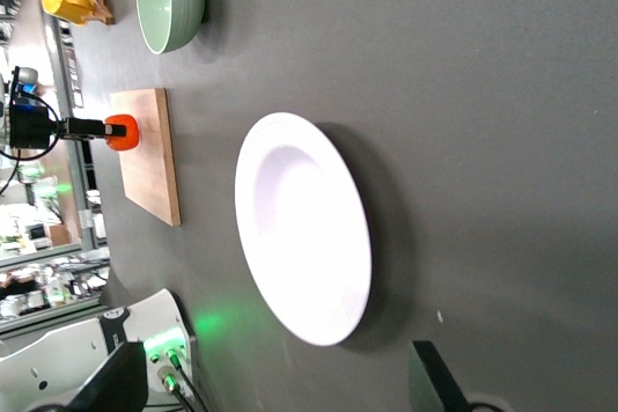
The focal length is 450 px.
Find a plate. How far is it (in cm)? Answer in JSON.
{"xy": [303, 232], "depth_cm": 44.9}
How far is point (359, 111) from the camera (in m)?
0.365
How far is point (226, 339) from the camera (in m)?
0.701
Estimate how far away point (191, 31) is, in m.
0.556
